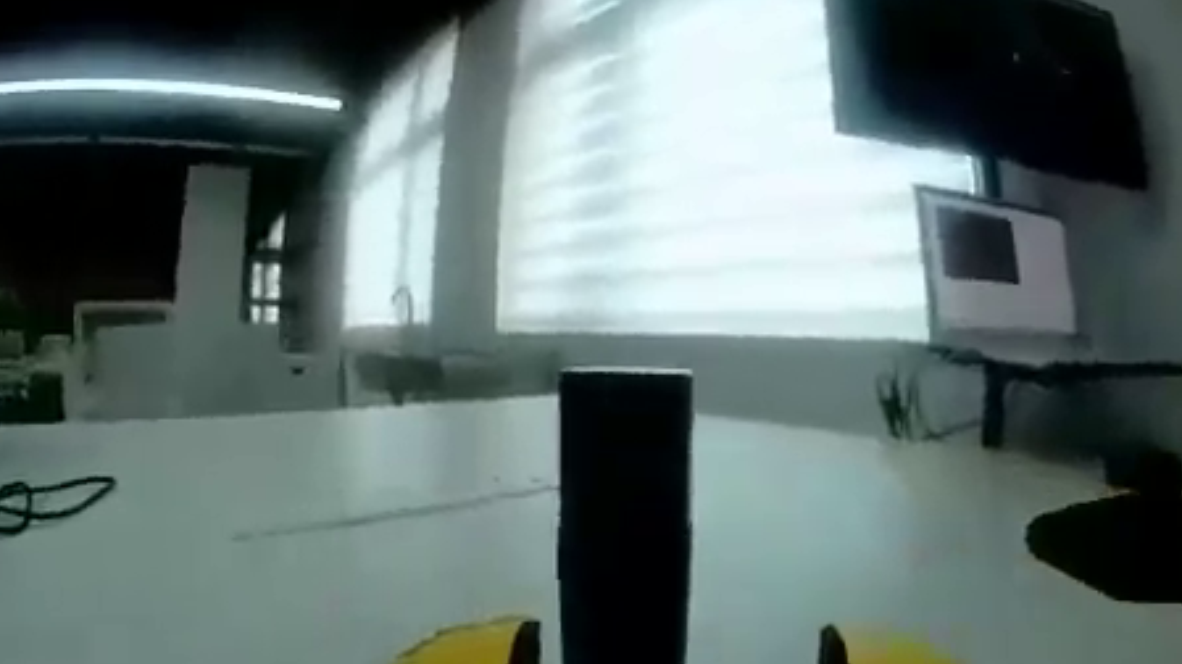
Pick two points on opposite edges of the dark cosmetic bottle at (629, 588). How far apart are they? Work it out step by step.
Real size ~ 2.9 cm
Endpoints: (559, 588), (688, 588)
Size in the image = 688 - 559 = 129 px
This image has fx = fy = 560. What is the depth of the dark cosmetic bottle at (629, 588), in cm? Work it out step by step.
Distance = focal length * real size / size in the image = 560 * 2.9 / 129 = 12.6 cm
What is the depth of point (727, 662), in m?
0.211
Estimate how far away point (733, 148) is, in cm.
142.1
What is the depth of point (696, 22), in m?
1.488
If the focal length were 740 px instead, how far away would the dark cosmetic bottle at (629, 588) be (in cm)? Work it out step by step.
Distance = focal length * real size / size in the image = 740 * 2.9 / 129 = 16.6 cm
